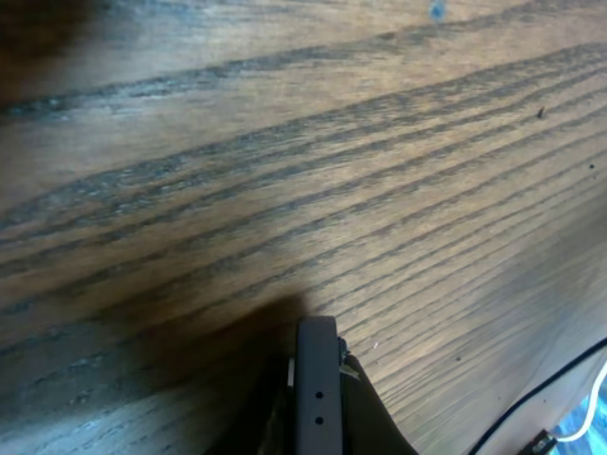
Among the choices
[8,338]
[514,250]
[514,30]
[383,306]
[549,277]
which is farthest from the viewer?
[549,277]

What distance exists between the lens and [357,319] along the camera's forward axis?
105 mm

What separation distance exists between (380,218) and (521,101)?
0.047 metres

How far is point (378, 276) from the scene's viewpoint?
100mm

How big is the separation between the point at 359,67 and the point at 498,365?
20.3cm

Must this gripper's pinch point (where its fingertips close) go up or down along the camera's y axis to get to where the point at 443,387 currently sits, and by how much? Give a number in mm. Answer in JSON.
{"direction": "down", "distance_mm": 36}

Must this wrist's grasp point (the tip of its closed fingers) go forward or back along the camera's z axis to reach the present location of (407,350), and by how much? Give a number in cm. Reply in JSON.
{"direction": "forward", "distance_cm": 3.9}

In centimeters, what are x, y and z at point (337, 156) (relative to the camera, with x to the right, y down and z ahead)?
(0.6, -1.3, 7.3)

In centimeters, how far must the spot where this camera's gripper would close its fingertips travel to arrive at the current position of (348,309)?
1.7

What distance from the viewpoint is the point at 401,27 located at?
6.6cm

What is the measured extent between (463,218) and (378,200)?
0.121 feet

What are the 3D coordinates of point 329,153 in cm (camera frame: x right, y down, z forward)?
(0.5, -1.3, 7.2)

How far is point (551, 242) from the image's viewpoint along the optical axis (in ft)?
0.533

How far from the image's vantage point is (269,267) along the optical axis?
0.254 ft

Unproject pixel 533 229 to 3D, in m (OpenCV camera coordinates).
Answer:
(0.082, 0.001, 0.143)

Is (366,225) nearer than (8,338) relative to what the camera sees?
No

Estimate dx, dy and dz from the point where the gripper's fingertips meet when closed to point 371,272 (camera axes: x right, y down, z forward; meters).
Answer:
(0.014, -0.023, 0.002)

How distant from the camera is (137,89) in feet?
0.162

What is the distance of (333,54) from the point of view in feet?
0.203

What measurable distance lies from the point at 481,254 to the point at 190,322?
0.095 metres

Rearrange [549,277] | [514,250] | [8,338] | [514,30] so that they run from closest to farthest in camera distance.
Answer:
1. [8,338]
2. [514,30]
3. [514,250]
4. [549,277]

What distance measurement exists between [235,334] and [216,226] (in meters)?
0.026

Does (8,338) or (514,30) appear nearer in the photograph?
(8,338)

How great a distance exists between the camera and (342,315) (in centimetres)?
10.0

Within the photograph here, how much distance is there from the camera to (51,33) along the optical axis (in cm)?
4.2

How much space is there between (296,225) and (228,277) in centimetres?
1.5
